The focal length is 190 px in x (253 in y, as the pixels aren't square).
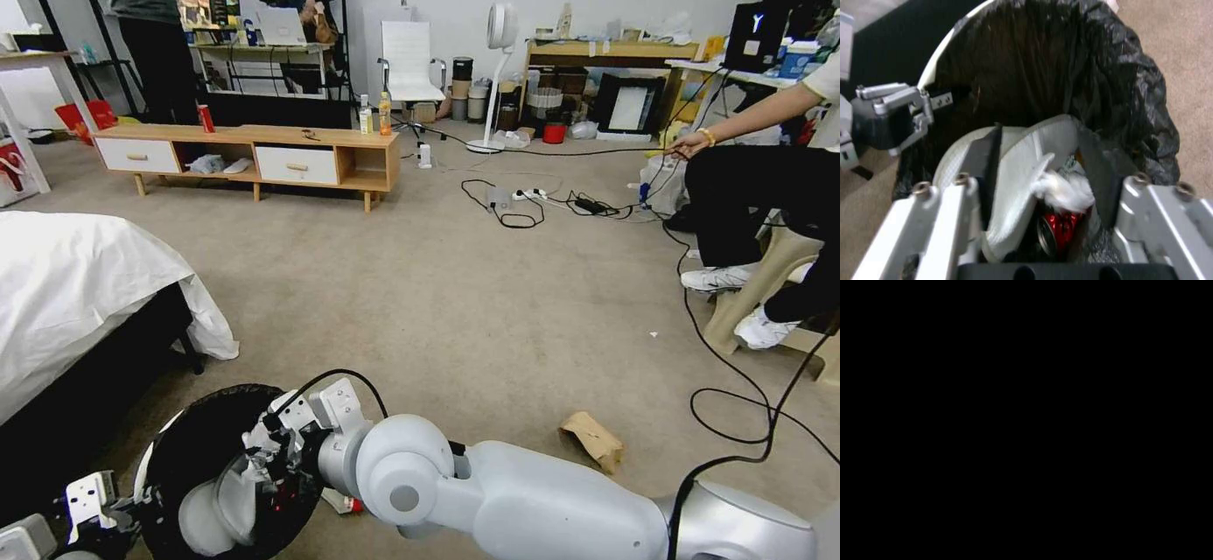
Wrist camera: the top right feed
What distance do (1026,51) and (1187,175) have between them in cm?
52.9

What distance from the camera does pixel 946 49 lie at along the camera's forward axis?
0.208 meters

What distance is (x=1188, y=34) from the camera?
68.4 cm

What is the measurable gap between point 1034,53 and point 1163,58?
2.135 feet

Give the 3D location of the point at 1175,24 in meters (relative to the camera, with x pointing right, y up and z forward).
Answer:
(0.558, 0.325, 0.712)

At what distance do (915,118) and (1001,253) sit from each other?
6.19 inches

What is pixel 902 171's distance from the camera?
0.665ft

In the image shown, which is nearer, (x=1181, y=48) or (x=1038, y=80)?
(x=1038, y=80)

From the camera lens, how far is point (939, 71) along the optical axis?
0.216 metres

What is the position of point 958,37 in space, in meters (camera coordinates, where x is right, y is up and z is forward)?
(-0.078, 0.086, 0.210)

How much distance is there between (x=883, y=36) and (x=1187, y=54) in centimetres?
93.0

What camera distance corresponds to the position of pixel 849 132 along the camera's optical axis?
0.522ft

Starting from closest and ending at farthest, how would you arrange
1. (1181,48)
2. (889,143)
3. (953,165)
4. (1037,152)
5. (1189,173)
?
(889,143) < (953,165) < (1037,152) < (1189,173) < (1181,48)

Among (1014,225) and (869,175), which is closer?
(1014,225)

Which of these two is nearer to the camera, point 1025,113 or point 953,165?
point 953,165

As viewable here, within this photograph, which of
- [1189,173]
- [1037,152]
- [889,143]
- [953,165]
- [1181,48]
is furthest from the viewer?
[1181,48]

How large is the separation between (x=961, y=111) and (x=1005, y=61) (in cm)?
8.2

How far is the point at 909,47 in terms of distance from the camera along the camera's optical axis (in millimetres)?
501

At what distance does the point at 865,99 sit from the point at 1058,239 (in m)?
0.270

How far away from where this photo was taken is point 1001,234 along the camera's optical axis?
233 mm

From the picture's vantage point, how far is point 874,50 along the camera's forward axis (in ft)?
1.526

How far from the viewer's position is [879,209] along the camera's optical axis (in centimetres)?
63.8

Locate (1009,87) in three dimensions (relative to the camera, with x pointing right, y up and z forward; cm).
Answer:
(-2.7, 5.6, 26.9)
